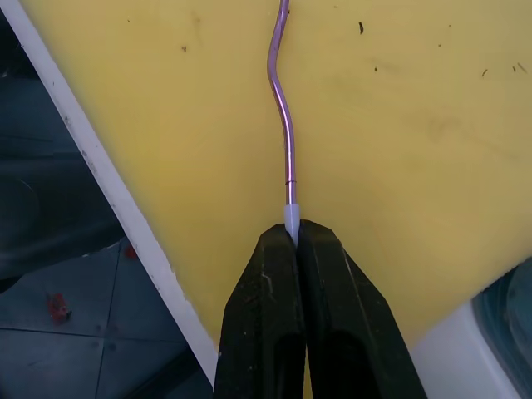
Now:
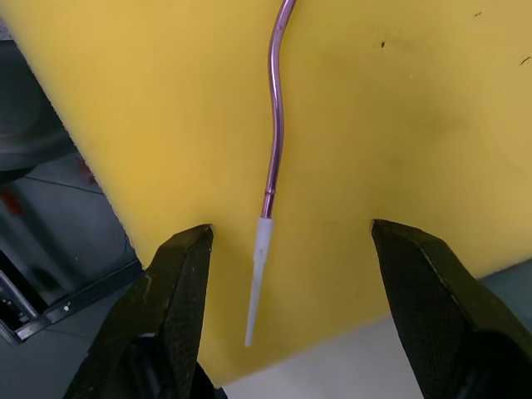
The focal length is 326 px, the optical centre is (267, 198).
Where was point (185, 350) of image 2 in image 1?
on the gripper
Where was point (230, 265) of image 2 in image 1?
hidden
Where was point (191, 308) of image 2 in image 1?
on the gripper
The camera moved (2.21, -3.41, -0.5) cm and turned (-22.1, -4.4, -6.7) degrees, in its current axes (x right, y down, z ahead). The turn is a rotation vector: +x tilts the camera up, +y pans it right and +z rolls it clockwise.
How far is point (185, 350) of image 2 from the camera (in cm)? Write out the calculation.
Same point in image 1: it moves with the camera, so can't triangulate
Depth by eye ≈ 7.2 cm
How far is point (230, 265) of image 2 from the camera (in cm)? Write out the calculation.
Same point in image 1: hidden, so can't triangulate
Depth by eye ≈ 10.5 cm
